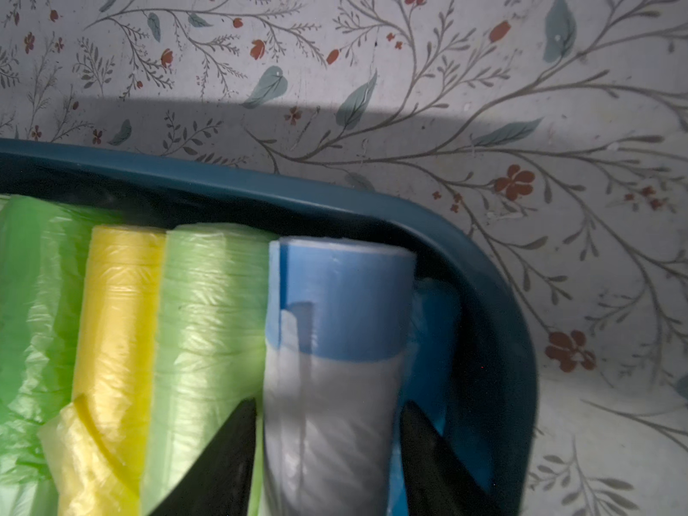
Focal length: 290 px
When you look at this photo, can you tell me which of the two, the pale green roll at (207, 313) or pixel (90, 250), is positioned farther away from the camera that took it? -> Pixel (90, 250)
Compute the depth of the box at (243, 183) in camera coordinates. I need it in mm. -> Roughly 101 mm
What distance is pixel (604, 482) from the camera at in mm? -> Roughly 135 mm
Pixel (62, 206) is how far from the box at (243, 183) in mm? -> Roughly 95 mm
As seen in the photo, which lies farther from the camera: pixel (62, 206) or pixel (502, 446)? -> Pixel (62, 206)
